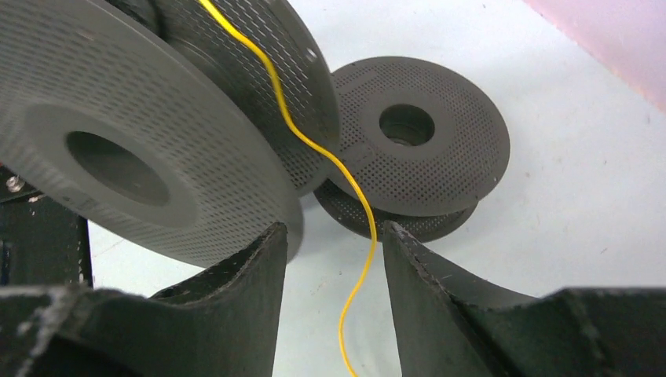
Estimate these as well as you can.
Question: How far from the camera would you say point (x=466, y=263) is (m)? A rough figure will do. Digits only.
Answer: 0.32

Question: I'd like the distance from the camera to point (x=93, y=82). [m] A rough figure will do. Digits only.
Answer: 0.11

Question: Which object, point (x=468, y=93) or point (x=261, y=241), has more distance to the camera?
Answer: point (x=468, y=93)

Question: Say whether point (x=301, y=54) sits closer to the lens than point (x=601, y=191) does.
Answer: yes

Question: What's the z-distance of point (x=310, y=222) from the camera (m)? A rough figure will do. Digits only.
Answer: 0.34

